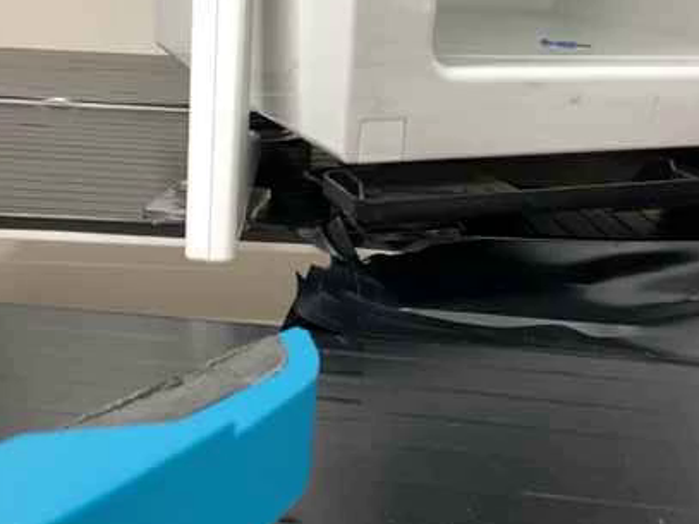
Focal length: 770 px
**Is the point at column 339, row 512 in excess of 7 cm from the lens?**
yes

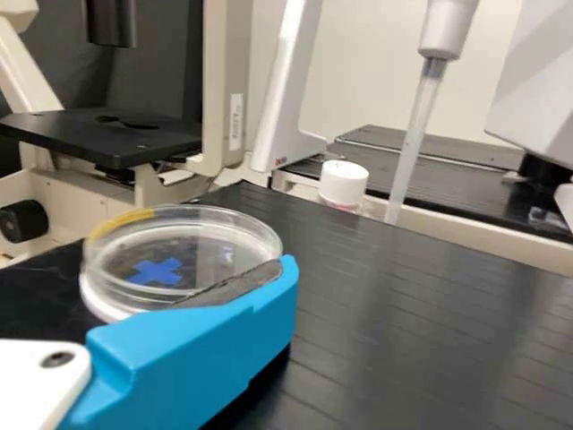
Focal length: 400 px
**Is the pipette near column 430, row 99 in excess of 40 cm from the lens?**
no

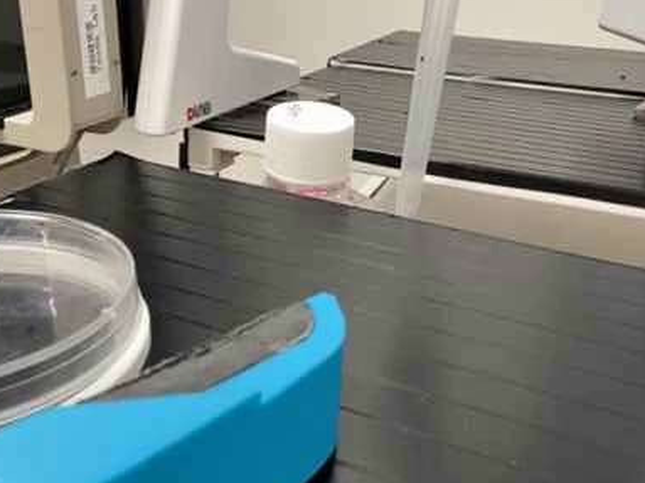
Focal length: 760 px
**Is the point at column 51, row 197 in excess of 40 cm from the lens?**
no

